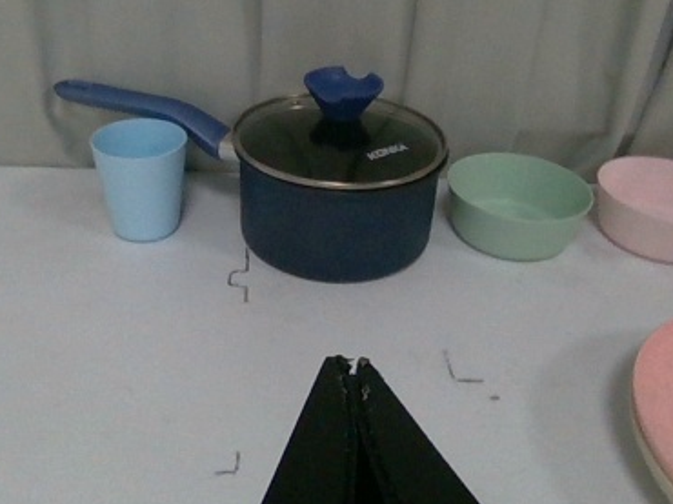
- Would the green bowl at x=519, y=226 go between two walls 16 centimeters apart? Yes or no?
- Yes
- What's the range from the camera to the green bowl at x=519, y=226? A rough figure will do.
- 57 centimeters
